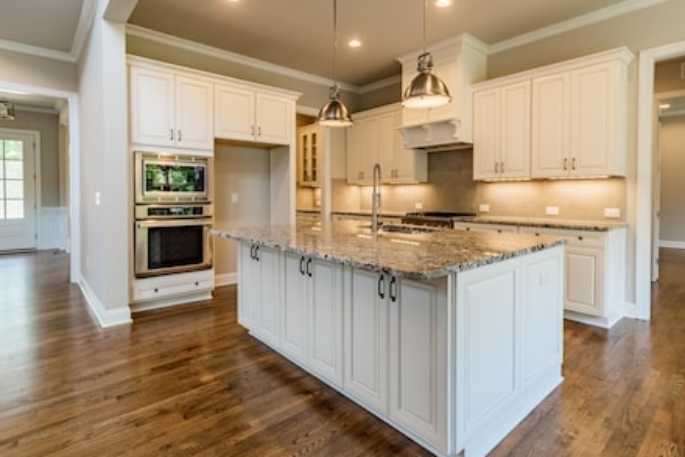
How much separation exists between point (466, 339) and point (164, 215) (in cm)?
339

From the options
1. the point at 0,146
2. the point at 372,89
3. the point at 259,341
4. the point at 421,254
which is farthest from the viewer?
the point at 0,146

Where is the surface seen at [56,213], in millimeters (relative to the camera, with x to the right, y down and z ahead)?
(-5900, -346, 8221)

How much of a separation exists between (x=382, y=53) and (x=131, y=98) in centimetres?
295

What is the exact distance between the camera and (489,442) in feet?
6.13

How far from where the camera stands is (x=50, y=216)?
8.19 metres

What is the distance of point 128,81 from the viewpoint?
3.74 metres

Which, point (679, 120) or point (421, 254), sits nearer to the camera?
point (421, 254)

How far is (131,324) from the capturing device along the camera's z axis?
3.68m

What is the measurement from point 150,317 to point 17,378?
1.25 meters

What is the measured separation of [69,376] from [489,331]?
267 cm

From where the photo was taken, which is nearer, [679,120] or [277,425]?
[277,425]

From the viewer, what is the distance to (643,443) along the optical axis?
6.08 ft

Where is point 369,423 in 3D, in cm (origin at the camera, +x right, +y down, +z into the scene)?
(15, 102, 209)

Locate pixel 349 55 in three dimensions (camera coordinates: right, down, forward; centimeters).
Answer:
(11, -228, 485)

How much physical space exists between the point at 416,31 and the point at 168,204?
3281 millimetres

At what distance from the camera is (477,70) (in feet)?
14.7

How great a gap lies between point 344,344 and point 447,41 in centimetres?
374

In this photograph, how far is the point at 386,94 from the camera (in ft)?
19.6

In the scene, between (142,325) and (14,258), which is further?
(14,258)

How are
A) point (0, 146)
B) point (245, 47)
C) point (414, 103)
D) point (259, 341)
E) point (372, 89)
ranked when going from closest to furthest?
point (414, 103)
point (259, 341)
point (245, 47)
point (372, 89)
point (0, 146)

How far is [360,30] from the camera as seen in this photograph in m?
4.08

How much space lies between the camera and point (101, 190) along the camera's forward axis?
364 centimetres
